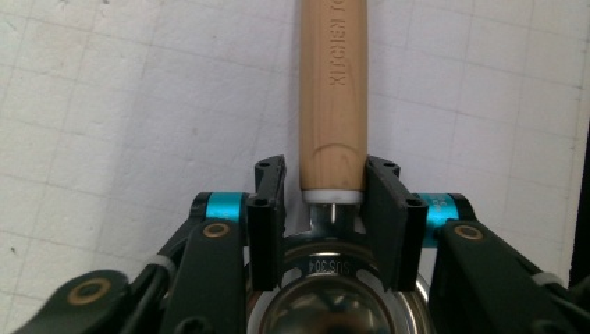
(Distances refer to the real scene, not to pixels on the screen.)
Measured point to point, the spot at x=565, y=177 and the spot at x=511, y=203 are 2.3 centimetres apart.
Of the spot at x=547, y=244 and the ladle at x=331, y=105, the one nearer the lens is the ladle at x=331, y=105.
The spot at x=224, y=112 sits 11.0 centimetres from the camera.
